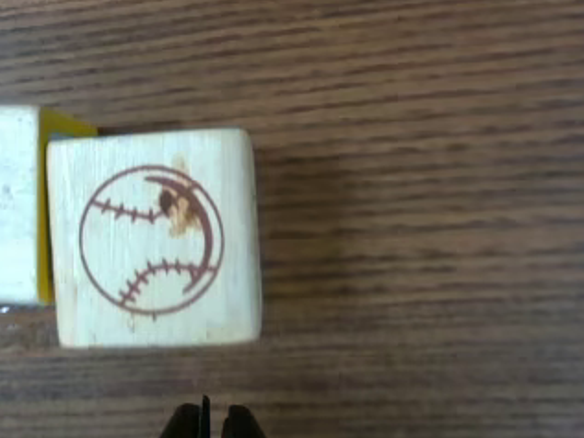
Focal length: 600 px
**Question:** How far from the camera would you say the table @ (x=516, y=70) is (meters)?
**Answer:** 0.114 m.

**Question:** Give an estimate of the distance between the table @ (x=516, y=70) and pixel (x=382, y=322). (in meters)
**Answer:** 0.052 m.

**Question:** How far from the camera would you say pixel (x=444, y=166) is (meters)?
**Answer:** 0.114 m.

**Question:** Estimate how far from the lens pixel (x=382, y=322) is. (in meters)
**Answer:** 0.115 m.

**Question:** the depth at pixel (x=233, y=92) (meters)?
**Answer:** 0.113 m.

